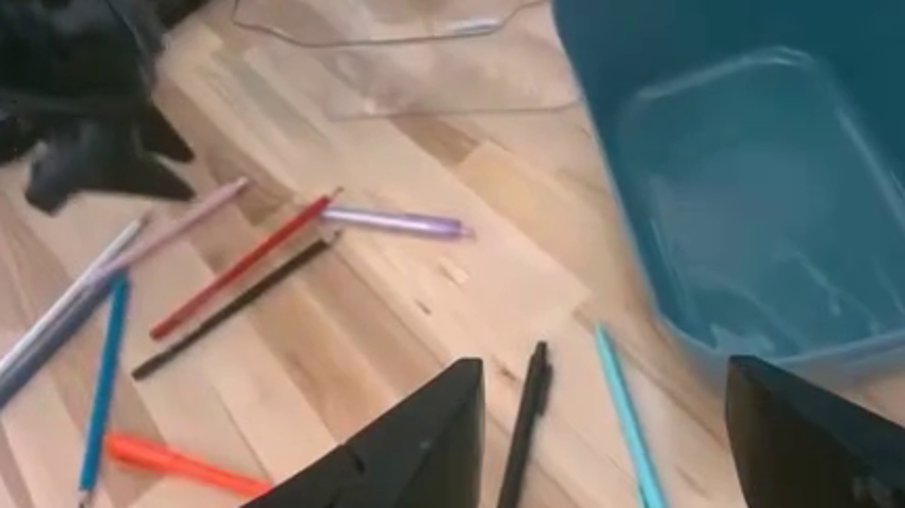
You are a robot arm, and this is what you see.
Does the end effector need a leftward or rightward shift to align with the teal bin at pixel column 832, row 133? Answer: right
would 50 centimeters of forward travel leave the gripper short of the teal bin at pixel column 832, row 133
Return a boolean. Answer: false
